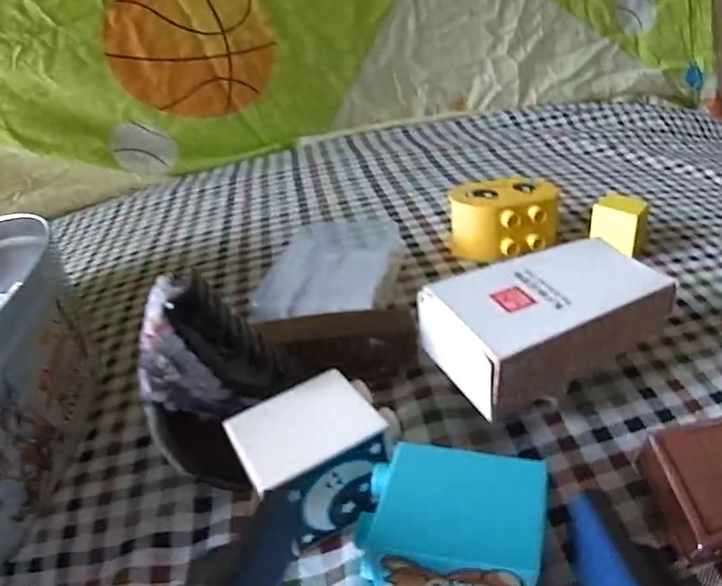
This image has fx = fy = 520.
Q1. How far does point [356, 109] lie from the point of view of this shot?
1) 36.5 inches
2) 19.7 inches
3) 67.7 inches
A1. 2

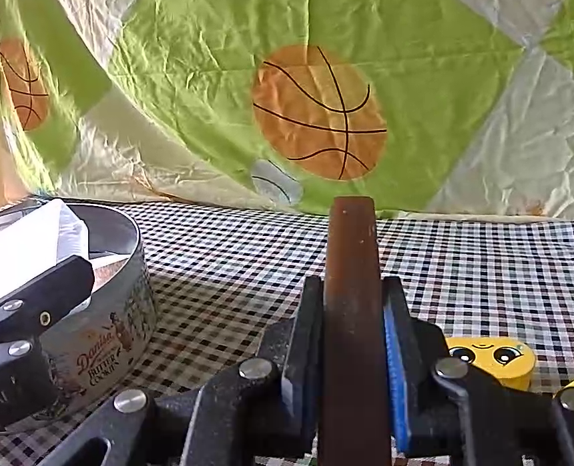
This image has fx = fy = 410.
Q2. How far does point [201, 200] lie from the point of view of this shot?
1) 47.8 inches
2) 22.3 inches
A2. 2

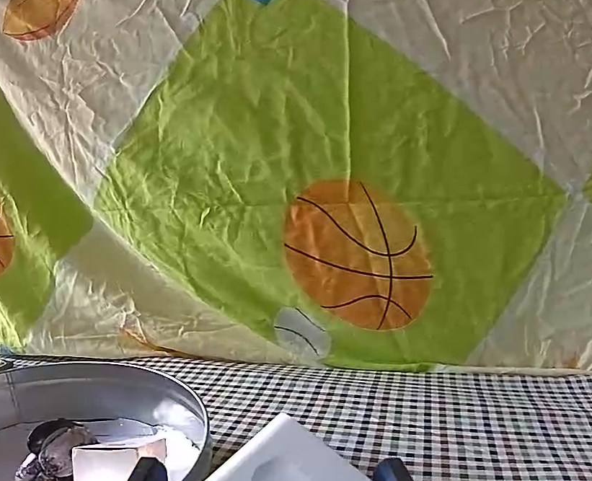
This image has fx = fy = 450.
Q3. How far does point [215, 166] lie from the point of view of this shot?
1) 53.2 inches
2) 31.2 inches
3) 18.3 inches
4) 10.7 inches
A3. 3

